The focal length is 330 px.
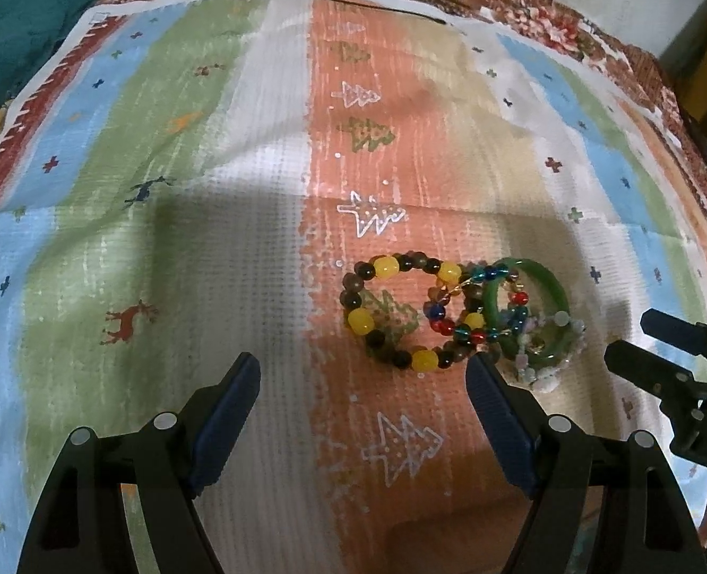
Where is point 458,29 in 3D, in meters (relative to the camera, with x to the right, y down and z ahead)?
(0.159, -0.395, 0.366)

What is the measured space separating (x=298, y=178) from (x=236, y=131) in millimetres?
65

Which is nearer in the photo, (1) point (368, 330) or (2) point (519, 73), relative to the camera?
(1) point (368, 330)

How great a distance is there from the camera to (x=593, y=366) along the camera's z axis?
187 millimetres

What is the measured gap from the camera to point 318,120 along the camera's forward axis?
22.0cm

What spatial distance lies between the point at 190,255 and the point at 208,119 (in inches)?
4.61

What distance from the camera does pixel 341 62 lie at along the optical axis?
0.859 feet

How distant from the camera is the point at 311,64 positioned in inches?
9.99

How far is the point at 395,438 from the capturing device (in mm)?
149

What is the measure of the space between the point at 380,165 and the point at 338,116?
5.7cm

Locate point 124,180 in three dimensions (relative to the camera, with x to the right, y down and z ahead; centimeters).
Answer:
(-15.9, -7.2, 17.5)

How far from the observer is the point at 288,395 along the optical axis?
149 millimetres

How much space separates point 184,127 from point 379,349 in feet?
0.688

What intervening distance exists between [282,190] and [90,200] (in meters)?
0.140

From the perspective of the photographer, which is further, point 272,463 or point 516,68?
point 516,68

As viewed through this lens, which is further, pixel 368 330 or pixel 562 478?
pixel 368 330

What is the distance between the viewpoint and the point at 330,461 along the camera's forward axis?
5.47 inches

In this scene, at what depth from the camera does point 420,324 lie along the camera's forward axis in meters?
0.177

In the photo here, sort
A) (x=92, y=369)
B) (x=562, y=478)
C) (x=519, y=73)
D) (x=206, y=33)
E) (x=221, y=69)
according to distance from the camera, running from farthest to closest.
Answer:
1. (x=519, y=73)
2. (x=206, y=33)
3. (x=221, y=69)
4. (x=92, y=369)
5. (x=562, y=478)

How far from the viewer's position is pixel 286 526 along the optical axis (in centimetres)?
12.1

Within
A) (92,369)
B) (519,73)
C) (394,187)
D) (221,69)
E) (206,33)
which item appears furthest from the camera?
(519,73)

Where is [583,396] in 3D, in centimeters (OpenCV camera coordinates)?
(15.9, 7.8, 17.7)

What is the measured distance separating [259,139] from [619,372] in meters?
0.259
